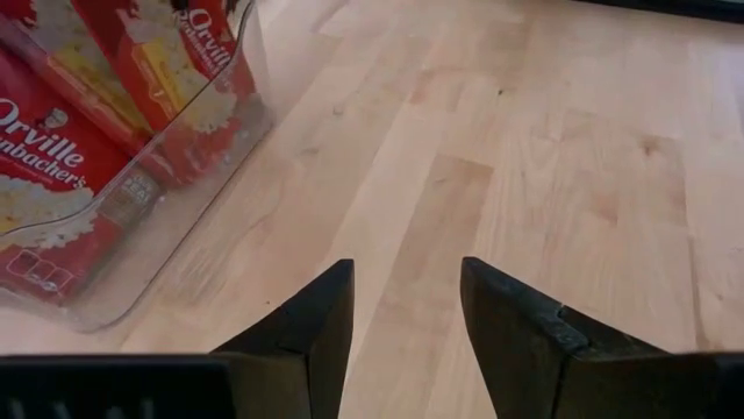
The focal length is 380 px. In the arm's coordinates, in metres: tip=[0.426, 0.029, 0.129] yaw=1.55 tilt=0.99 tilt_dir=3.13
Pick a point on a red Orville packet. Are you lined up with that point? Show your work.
Red Orville packet: pixel (61, 158)
Going straight down, the gripper lands at: (395, 384)
Error right in the picture ≈ -0.210 m
Error up in the picture ≈ 0.118 m
Picture right, in the arm's axes = (cos(yaw), sin(yaw)) = (cos(1.55), sin(1.55)) = (0.021, 1.000)
Picture up, in the arm's axes = (-sin(yaw), cos(yaw)) = (-1.000, 0.021)
Move = error right × picture right + error up × picture up = -0.210 × (0.021, 1.000) + 0.118 × (-1.000, 0.021) = (-0.122, -0.208) m
Goal = tip + move = (0.426, 0.029) + (-0.122, -0.208) = (0.304, -0.179) m
Distance to move = √((-0.122)² + (-0.208)²) = 0.241 m
Lined up (within 0.02 m)? 0.241 ≥ 0.02, so no
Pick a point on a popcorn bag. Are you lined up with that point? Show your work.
Popcorn bag: pixel (44, 34)
Going straight down, the gripper lands at: (395, 384)
Error right in the picture ≈ -0.210 m
Error up in the picture ≈ 0.170 m
Picture right, in the arm's axes = (cos(yaw), sin(yaw)) = (cos(1.55), sin(1.55)) = (0.021, 1.000)
Picture up, in the arm's axes = (-sin(yaw), cos(yaw)) = (-1.000, 0.021)
Move = error right × picture right + error up × picture up = -0.210 × (0.021, 1.000) + 0.170 × (-1.000, 0.021) = (-0.174, -0.206) m
Goal = tip + move = (0.426, 0.029) + (-0.174, -0.206) = (0.252, -0.177) m
Distance to move = √((-0.174)² + (-0.206)²) = 0.270 m
Lined up (within 0.02 m)? 0.270 ≥ 0.02, so no
